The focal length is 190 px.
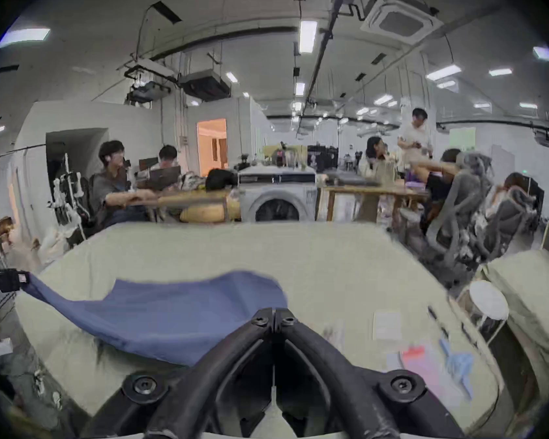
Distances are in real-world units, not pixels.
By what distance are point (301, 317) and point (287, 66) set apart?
898.9 cm

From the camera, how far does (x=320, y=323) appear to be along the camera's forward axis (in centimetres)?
41.7

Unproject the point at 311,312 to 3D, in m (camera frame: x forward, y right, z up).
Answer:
(0.456, 0.101, -0.251)

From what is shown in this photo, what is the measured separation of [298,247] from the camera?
82.5cm

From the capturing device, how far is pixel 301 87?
5537mm

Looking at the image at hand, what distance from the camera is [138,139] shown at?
4296 mm

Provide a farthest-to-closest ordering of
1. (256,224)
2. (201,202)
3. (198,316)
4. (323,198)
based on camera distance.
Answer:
1. (323,198)
2. (201,202)
3. (256,224)
4. (198,316)

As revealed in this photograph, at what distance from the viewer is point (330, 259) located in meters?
0.71

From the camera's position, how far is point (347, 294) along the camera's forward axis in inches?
20.13

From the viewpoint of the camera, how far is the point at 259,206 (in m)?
1.46

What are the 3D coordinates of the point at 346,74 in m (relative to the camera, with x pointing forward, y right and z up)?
(6.448, 3.283, 6.706)

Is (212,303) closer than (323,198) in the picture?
Yes

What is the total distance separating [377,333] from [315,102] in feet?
29.28

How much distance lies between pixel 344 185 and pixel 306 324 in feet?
3.80

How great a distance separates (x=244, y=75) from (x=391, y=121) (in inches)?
255.17

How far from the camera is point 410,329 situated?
34.4cm

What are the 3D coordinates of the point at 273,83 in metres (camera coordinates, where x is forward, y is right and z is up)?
(6.759, -0.028, 5.988)

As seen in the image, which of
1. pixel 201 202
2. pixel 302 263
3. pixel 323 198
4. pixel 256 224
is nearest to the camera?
pixel 302 263

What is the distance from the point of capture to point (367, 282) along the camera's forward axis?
1.830 ft

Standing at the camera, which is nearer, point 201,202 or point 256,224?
point 256,224

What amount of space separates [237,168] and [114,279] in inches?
89.92

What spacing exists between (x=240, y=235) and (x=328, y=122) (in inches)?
330.18

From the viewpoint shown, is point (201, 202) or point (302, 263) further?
point (201, 202)
